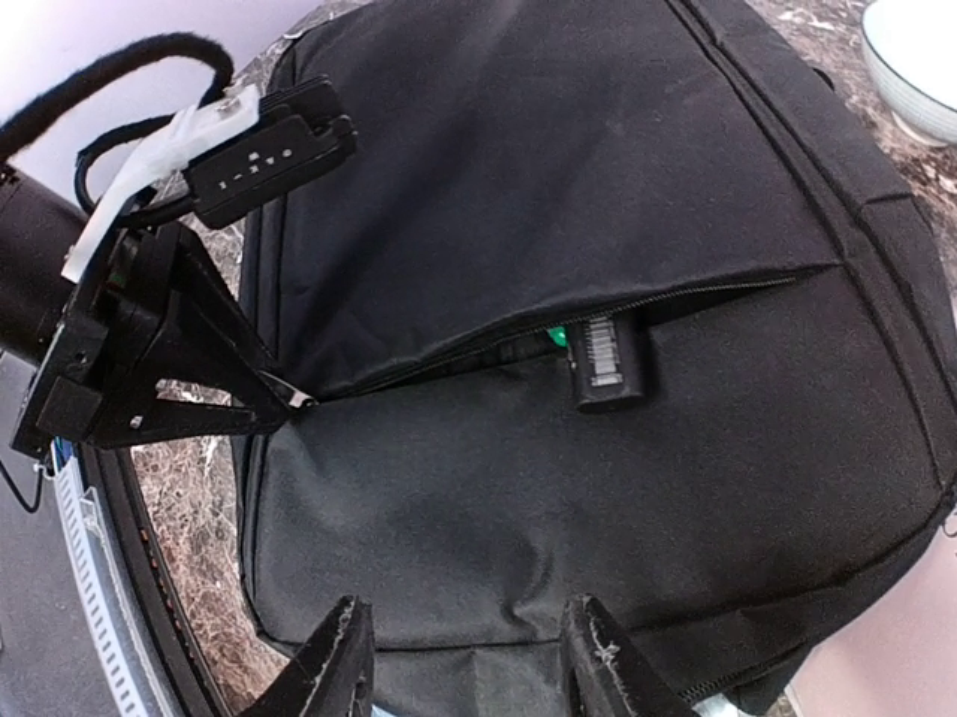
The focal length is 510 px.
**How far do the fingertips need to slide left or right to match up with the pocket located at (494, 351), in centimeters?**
1.0 cm to the right.

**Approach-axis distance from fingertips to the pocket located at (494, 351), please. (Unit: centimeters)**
11.6 cm.

